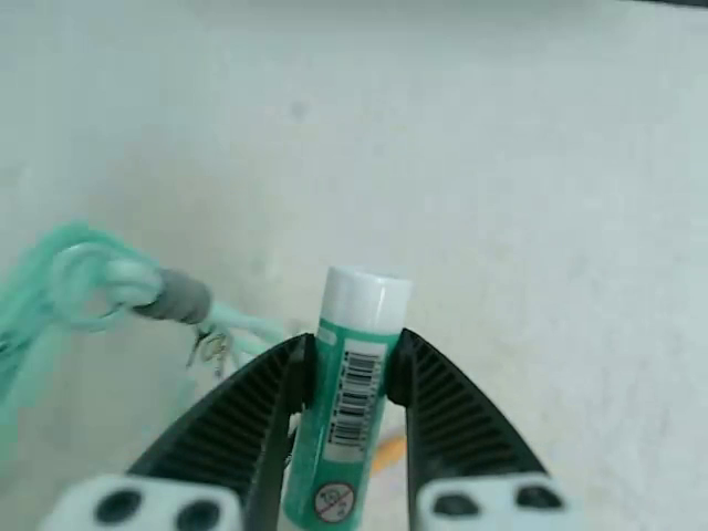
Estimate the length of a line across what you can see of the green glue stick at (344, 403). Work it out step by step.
Actual size ≈ 1.9 cm
Edges: (313, 397), (383, 411)
Size in pixels = √((383 − 313)² + (411 − 397)²) = 71 px
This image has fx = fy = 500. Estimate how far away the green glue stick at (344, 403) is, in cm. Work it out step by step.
Depth = focal length × actual size / size in pixels = 500 × 1.9 / 71 = 13.4 cm
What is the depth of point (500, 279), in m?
0.32
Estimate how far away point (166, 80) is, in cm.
36.8
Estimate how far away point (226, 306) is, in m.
0.33
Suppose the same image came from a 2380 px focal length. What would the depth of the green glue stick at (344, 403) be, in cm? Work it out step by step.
Depth = focal length × actual size / size in pixels = 2380 × 1.9 / 71 = 63.7 cm
